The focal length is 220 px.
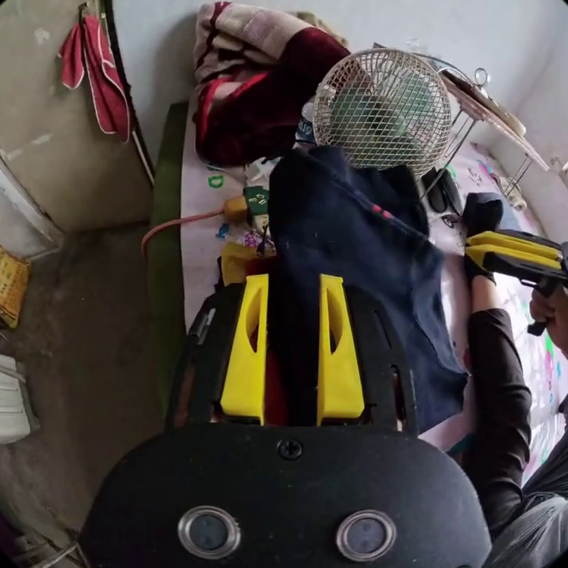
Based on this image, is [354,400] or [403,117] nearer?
[354,400]

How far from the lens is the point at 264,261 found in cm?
35.7

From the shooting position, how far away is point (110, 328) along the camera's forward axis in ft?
3.468

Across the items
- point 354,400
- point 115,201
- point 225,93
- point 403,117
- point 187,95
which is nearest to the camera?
point 354,400

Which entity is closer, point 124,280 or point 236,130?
point 236,130

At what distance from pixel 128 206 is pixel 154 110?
704 mm

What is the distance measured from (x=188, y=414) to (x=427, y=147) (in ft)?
1.594

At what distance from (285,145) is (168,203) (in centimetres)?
34.9

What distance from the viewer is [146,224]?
4.311 ft

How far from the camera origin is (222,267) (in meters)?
0.376

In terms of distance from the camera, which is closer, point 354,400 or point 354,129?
point 354,400

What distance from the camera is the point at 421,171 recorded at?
0.347 m

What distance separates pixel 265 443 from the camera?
1.90 inches

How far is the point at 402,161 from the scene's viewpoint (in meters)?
0.332

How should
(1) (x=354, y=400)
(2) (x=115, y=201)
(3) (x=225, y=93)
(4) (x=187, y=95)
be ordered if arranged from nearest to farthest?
(1) (x=354, y=400) < (3) (x=225, y=93) < (4) (x=187, y=95) < (2) (x=115, y=201)

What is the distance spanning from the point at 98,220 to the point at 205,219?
1.335 metres

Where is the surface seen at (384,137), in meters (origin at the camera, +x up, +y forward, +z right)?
(0.244, 0.299, 0.169)

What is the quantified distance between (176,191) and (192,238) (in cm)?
16.4

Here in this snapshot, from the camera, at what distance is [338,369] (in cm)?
7.4

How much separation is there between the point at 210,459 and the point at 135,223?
1.694 m

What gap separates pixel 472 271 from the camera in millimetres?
516

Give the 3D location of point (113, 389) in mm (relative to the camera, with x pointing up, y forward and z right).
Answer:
(-593, 935, -948)

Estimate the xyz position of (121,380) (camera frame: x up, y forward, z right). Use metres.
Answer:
(-0.536, 0.966, -0.899)
